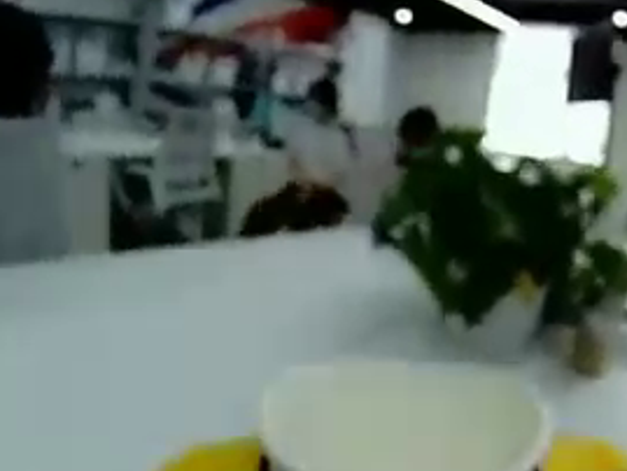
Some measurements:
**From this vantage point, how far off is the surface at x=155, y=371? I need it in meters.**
I'd estimate 0.552 m.

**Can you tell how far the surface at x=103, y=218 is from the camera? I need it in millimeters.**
Around 2592 mm.

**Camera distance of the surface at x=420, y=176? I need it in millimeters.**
Close to 662 mm.

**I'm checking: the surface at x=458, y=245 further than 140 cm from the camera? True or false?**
false

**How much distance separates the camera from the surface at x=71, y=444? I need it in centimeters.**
39.9 cm, roughly.

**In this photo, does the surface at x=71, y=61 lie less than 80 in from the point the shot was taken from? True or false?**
false

